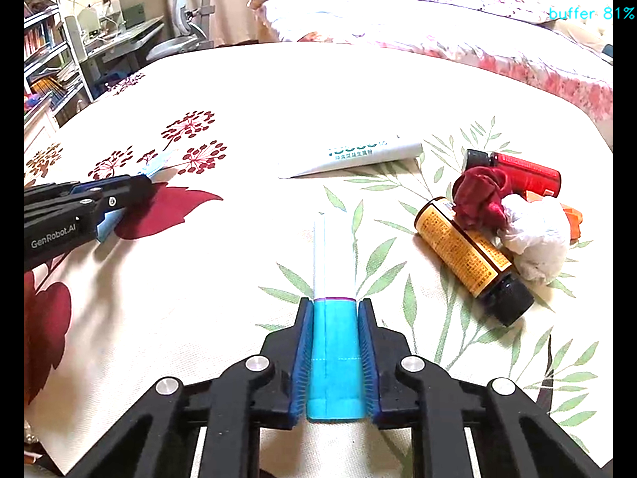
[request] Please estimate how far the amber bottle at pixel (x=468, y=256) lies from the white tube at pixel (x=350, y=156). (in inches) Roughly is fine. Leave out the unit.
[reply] 4
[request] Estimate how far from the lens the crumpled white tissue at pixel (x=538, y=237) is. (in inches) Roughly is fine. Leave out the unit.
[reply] 4
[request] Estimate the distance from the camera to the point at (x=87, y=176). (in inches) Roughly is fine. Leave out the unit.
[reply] 9
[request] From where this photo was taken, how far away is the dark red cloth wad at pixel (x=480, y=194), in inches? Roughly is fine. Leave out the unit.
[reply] 5
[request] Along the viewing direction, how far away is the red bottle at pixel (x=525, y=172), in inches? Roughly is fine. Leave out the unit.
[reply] 6
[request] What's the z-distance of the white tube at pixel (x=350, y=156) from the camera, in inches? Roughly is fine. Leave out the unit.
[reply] 7
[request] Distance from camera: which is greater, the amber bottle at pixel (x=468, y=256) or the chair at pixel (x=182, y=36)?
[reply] chair
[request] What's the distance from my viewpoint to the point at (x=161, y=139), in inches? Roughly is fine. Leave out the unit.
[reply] 9
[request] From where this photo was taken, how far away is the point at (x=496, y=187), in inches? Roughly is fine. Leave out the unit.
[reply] 5
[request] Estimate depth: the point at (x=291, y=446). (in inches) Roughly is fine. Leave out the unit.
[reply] 4
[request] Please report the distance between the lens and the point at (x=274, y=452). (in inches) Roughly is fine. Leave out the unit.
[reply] 4
